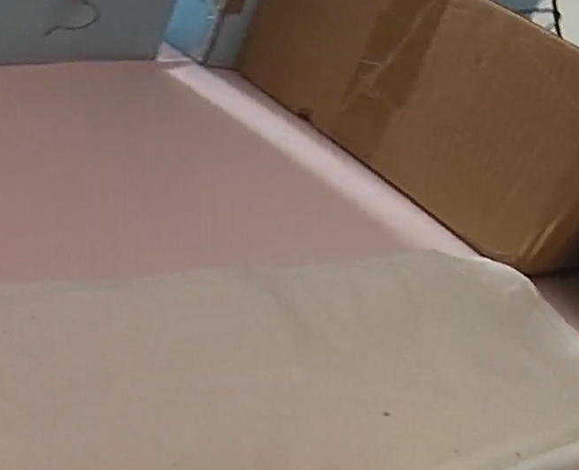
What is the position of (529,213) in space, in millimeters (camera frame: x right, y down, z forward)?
(137, -15, 365)

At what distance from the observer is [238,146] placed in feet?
1.312

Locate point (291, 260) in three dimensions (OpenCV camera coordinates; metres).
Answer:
(0.001, 0.011, 0.296)

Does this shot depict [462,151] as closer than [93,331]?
No

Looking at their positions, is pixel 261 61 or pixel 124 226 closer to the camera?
pixel 124 226

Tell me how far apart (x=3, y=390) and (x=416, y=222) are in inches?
11.05

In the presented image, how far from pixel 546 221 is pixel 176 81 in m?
0.278

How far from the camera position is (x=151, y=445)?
0.165 meters

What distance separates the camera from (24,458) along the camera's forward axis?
0.495 feet

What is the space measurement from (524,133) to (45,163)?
257mm

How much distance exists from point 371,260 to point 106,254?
0.128 metres

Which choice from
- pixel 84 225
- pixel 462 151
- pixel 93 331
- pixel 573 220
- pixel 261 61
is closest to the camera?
pixel 93 331

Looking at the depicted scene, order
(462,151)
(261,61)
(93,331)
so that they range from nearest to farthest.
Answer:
(93,331)
(462,151)
(261,61)

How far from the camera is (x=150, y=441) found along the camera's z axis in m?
0.166

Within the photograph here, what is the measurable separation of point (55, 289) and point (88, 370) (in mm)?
43

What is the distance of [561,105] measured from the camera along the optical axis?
0.343 metres

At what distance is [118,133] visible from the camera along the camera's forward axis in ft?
1.161

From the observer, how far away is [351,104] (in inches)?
18.03

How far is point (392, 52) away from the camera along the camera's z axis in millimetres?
426

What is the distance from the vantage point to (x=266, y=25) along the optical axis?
0.523 m

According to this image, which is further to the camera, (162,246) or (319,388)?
(162,246)

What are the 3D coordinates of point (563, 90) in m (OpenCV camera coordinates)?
(0.148, -0.087, 0.341)

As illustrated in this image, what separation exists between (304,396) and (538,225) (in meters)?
0.217
